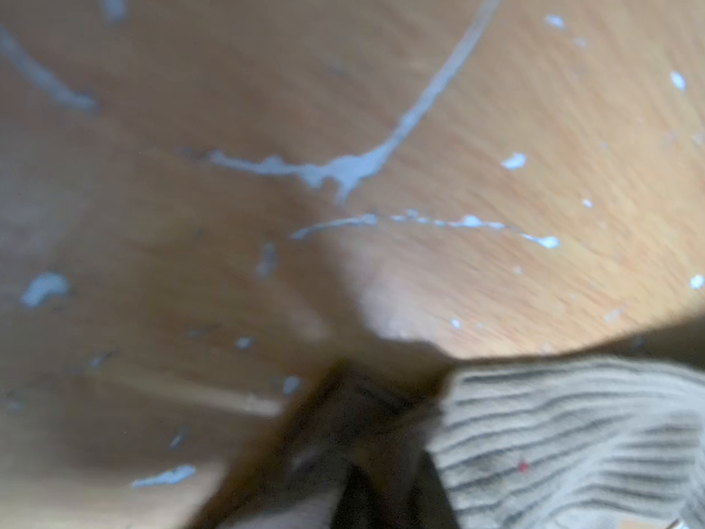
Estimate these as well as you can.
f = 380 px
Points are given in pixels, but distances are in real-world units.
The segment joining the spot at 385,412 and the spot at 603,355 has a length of 83 mm.
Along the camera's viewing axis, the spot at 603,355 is 126 mm out.
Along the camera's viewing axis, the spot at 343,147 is 67 mm out.
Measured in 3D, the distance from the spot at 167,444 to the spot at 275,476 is 27 mm.
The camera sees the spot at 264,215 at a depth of 69 mm.
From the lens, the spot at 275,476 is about 97 mm away.
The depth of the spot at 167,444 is 84 mm.
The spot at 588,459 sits 141 mm from the camera.
